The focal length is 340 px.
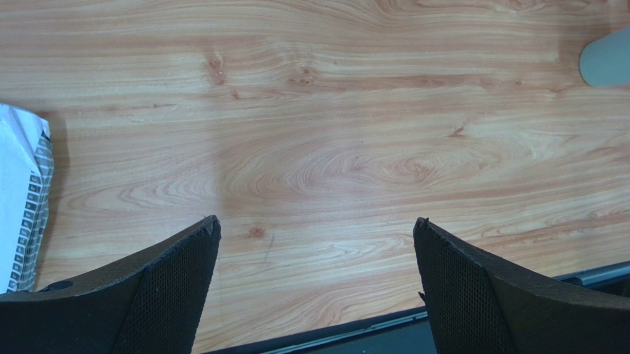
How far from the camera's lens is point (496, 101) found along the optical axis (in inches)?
16.33

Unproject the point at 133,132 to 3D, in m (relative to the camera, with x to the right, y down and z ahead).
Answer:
(-0.173, -0.043, 0.318)

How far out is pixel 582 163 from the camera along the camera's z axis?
0.450 m

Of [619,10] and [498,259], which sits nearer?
[498,259]

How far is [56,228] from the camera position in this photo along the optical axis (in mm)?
304

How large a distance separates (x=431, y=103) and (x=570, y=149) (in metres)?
0.219

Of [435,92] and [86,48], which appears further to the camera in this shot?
[435,92]

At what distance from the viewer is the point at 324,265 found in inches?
14.41

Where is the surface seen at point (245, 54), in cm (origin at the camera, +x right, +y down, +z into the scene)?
(-7.0, -12.4, 34.1)

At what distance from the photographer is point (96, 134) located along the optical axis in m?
0.311

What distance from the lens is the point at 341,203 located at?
0.369m

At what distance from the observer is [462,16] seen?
0.400 metres

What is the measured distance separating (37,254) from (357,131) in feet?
1.058

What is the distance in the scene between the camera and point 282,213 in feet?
1.161

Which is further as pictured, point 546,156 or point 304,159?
point 546,156

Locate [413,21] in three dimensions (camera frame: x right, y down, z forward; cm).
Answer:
(11.3, -17.9, 38.5)

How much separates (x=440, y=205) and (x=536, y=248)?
15.9 cm

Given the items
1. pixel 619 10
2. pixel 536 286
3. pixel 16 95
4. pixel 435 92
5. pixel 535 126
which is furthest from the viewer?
pixel 619 10

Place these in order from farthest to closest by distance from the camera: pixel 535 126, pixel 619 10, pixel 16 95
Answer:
pixel 619 10, pixel 535 126, pixel 16 95

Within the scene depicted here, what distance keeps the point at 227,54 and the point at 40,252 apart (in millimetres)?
253

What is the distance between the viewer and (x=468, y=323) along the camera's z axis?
93mm

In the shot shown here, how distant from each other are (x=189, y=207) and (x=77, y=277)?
259 mm

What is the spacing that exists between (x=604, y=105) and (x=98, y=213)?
25.07 inches
